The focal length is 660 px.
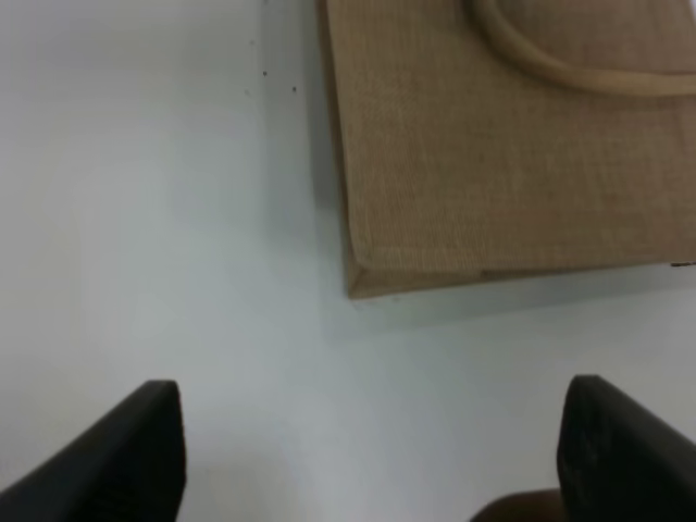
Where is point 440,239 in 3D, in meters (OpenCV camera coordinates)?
(0.053, -0.011, 0.374)

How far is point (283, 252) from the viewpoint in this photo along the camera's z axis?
1.395 feet

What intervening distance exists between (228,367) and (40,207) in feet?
0.529

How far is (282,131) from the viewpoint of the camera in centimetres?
45.0

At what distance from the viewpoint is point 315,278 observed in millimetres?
421

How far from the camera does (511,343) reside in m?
0.413

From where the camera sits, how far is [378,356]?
1.340 feet

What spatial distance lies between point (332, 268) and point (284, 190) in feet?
0.203

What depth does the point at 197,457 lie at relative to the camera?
15.32 inches

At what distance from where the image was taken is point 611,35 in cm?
43.7

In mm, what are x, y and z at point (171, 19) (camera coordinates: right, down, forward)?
(-125, -169, 472)

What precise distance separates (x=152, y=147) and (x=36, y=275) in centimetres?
11.0

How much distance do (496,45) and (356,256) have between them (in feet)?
0.607

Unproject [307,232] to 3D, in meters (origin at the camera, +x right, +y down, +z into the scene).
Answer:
(-0.026, -0.017, 0.430)

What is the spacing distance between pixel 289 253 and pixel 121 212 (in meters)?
0.112

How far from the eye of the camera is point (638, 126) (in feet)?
1.397

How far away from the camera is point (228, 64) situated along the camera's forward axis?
0.463 m

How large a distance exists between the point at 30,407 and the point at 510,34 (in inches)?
14.75
